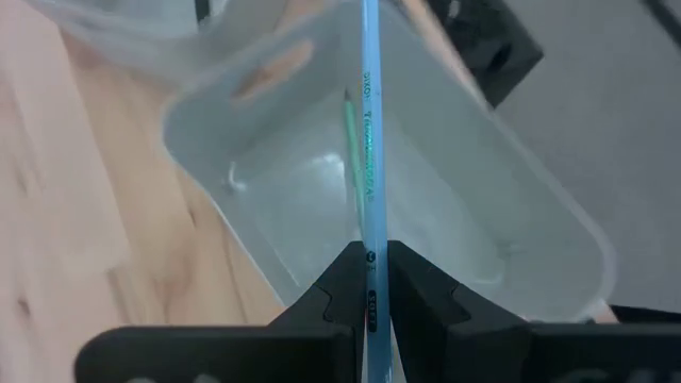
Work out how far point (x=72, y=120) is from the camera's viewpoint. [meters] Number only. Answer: 0.249
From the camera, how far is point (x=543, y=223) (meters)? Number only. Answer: 0.183
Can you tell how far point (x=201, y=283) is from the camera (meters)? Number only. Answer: 0.223
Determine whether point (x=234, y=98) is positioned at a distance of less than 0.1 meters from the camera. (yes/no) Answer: No
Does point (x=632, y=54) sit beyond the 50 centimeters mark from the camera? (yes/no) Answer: Yes
